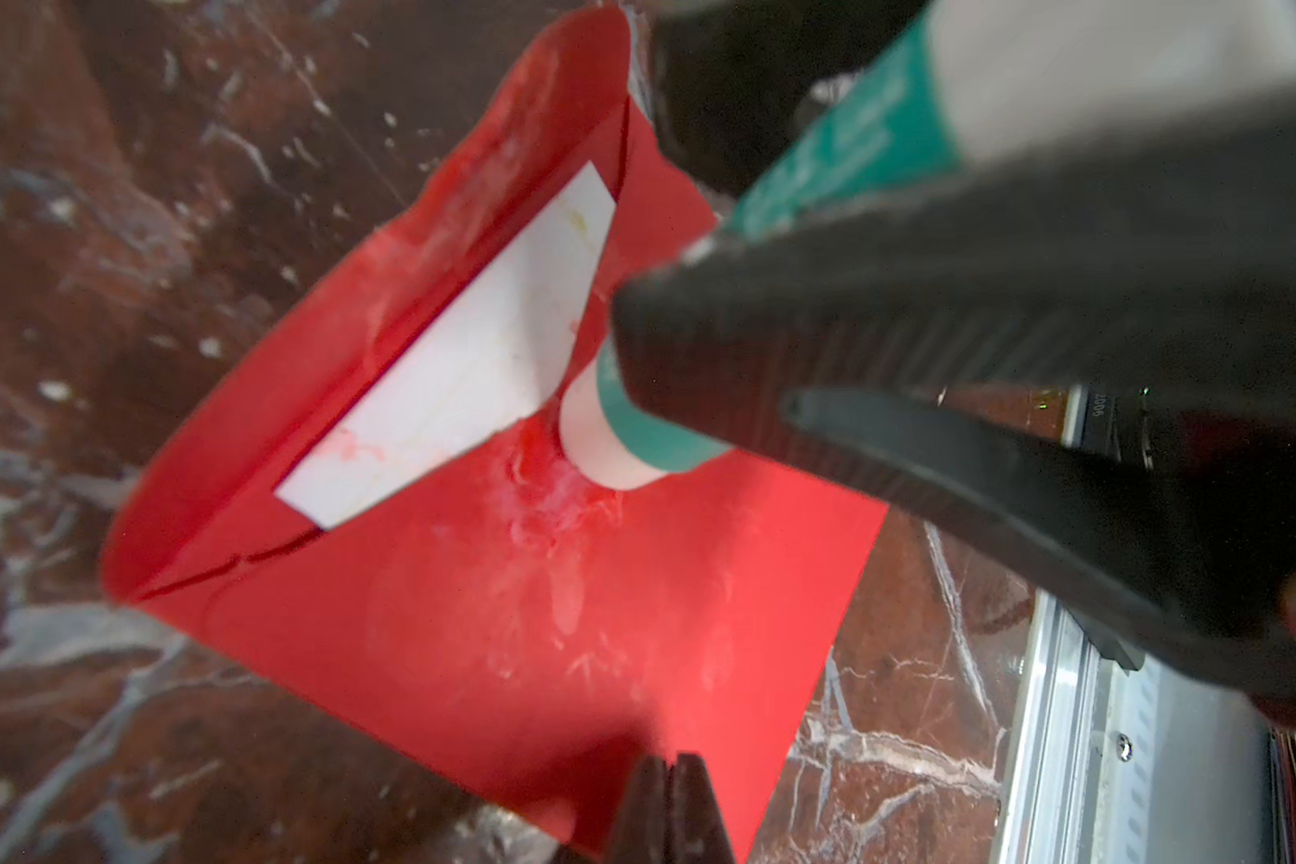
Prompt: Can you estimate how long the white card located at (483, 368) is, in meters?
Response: 0.065 m.

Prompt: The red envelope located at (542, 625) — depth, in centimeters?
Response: 8.9 cm.

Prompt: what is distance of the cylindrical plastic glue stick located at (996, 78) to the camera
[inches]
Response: 1.3 in.

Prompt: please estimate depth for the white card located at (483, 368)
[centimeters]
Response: 8.4 cm.

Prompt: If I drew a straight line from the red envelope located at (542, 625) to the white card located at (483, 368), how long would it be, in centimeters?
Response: 4.0 cm.

